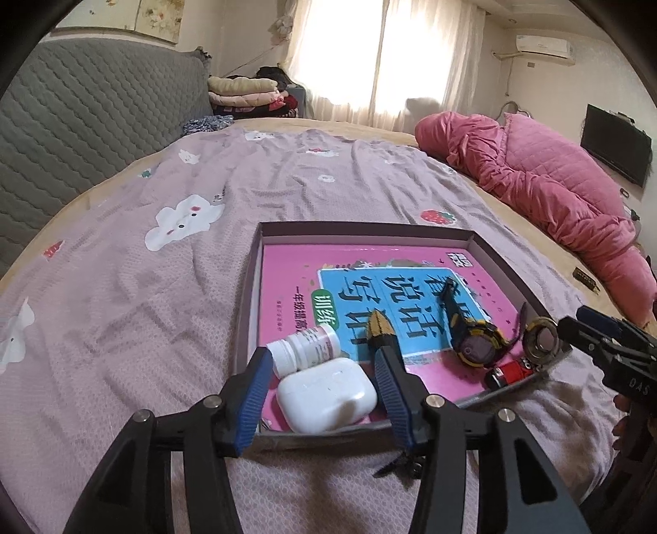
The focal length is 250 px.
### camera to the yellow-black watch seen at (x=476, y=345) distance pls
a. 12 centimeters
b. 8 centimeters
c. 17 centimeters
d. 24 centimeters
c. 17 centimeters

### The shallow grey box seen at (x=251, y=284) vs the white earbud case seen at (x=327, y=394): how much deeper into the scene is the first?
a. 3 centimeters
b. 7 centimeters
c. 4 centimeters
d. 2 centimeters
b. 7 centimeters

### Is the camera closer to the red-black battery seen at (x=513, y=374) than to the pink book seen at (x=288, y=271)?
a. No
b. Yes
b. Yes

